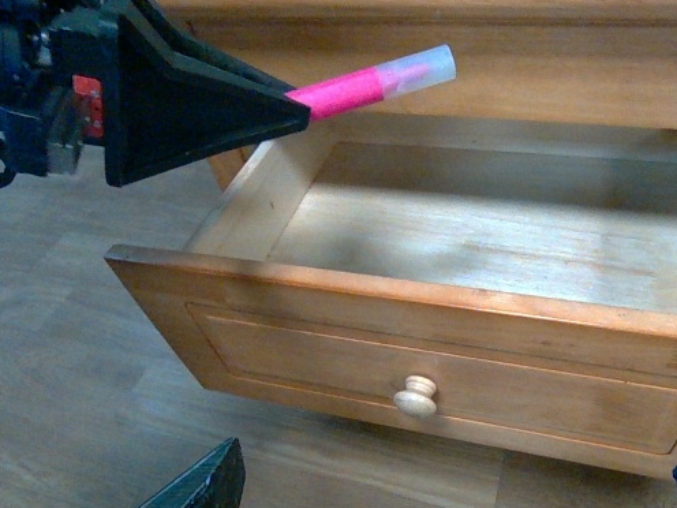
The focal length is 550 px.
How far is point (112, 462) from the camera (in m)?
0.70
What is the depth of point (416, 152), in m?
0.52
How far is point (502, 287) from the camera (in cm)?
41.1
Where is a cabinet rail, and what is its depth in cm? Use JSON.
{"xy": [523, 51], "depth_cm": 31.2}
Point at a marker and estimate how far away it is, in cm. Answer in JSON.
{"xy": [346, 90], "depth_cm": 24.2}
